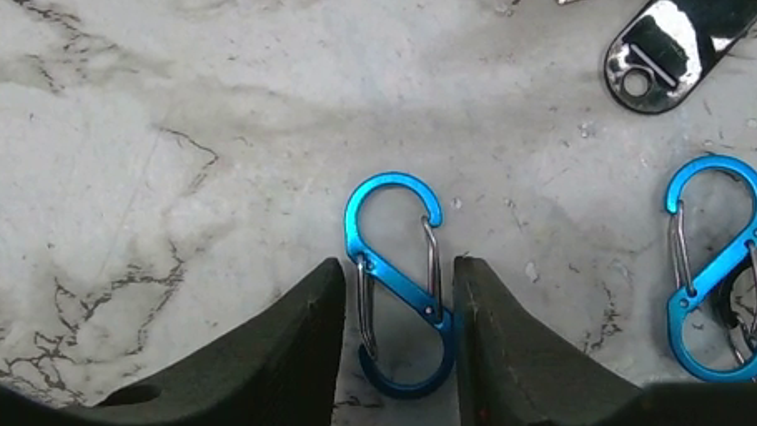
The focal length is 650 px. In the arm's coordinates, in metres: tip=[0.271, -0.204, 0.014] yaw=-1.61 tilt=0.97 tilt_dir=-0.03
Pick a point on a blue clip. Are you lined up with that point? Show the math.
Blue clip: pixel (370, 262)
Spot straight below the gripper: (399, 272)
Gap right in the picture ≈ -0.007 m
Gap up in the picture ≈ 0.003 m
Picture right, in the arm's axes = (cos(yaw), sin(yaw)) = (cos(-1.61), sin(-1.61)) = (-0.039, -0.999)
Picture up, in the arm's axes = (-sin(yaw), cos(yaw)) = (0.999, -0.039)
Move = gap right * picture right + gap up * picture up = -0.007 * (-0.039, -0.999) + 0.003 * (0.999, -0.039) = (0.003, 0.007) m
Goal = tip + move = (0.271, -0.204) + (0.003, 0.007) = (0.274, -0.197) m
Length of the move = sqrt(0.003^2 + 0.007^2) = 0.008 m
Lined up (within 0.02 m)? 0.008 < 0.02, so yes
